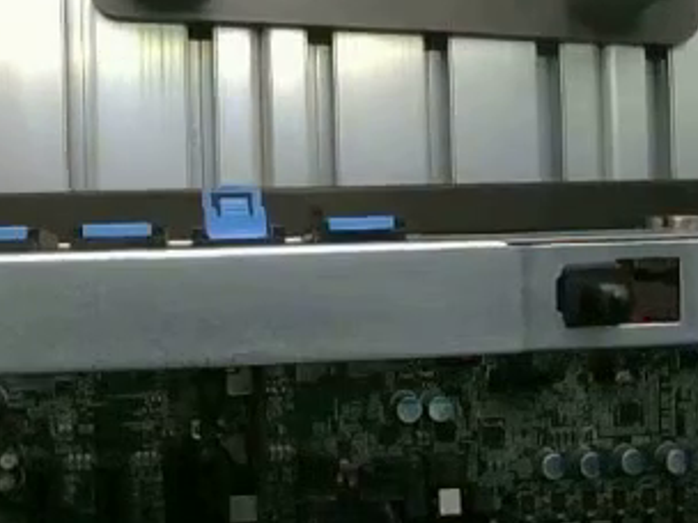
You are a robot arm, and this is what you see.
Give me the direct distance from the green motherboard at x=478, y=462 to pixel x=72, y=17. I need it in cm.
Answer: 19 centimetres.
What's the distance to the green motherboard at x=478, y=462 from the camera position? I need it in cm.
Answer: 29 centimetres.
Pixel x=618, y=212 is how far from the camera? I need it in cm.
Answer: 30 centimetres.
Need depth of pixel x=200, y=150 from the camera. I need it in cm.
Answer: 29 centimetres.
Of the two, pixel x=125, y=308 and pixel x=113, y=501, which is closest to the camera?
Answer: Pixel x=125, y=308.
Need depth of pixel x=191, y=457 from the camera. I need it in cm.
Answer: 27 centimetres.
If I'm looking through this camera, how far away is pixel x=72, y=17? I need it in cm.
Answer: 28 centimetres.
